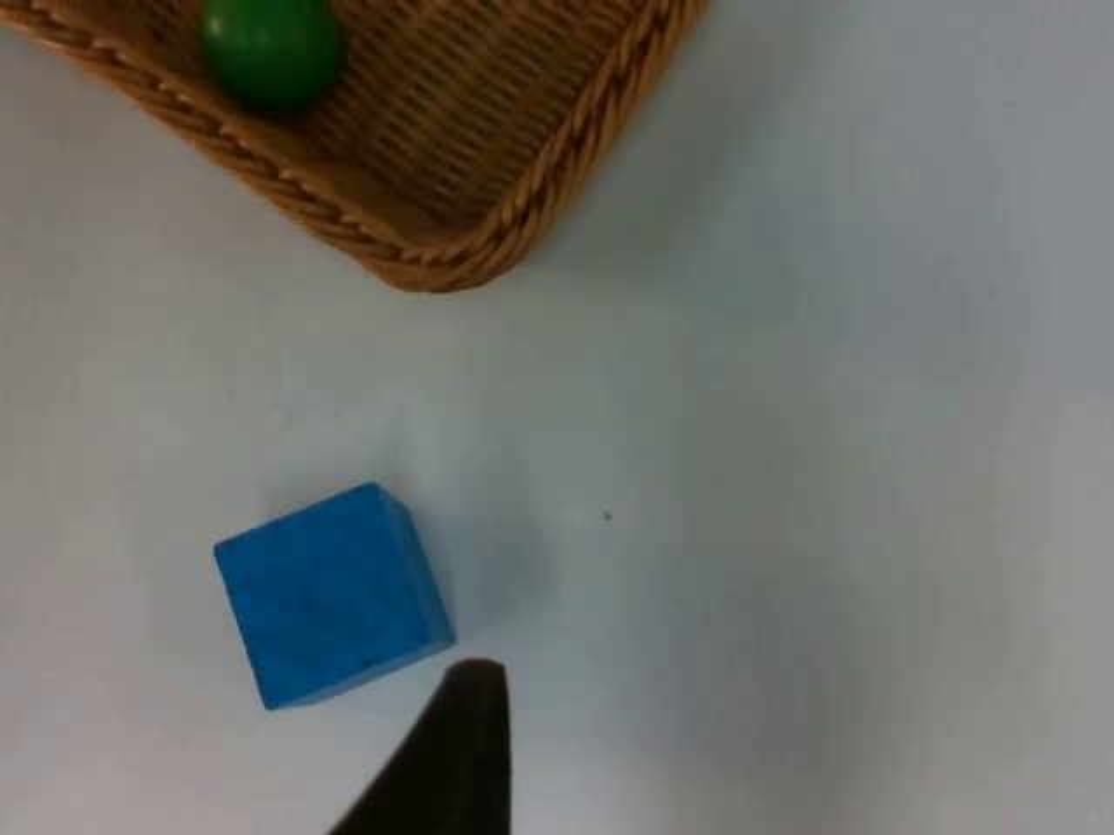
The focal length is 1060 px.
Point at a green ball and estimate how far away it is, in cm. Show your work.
Position in the image: (268, 47)
Edge pixels: (204, 58), (342, 58)
Size in pixels = 342 - 204 = 138 px
True size: about 4.4 cm
Distance = focal length * true size / size in pixels = 1060 * 4.4 / 138 = 33.8 cm
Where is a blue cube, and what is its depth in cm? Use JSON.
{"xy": [333, 595], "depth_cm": 30.1}
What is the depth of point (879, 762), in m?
0.330
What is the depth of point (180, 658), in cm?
34.9
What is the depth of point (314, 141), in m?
0.364
